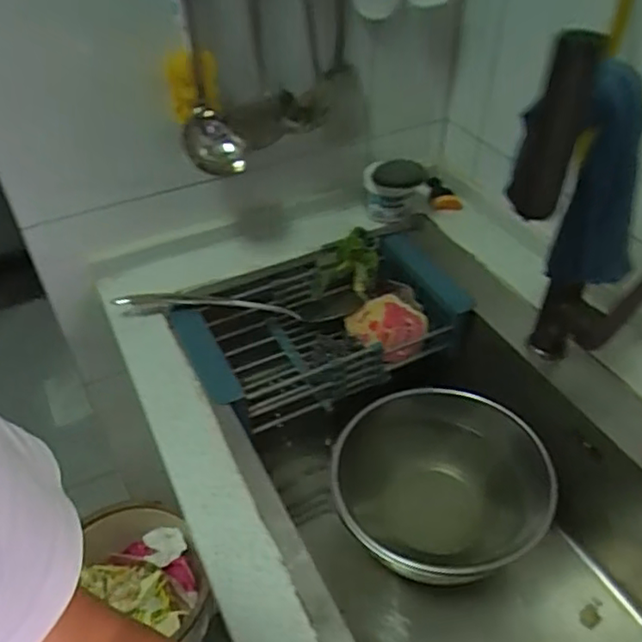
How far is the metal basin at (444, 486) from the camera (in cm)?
75.4
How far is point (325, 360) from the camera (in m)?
0.815
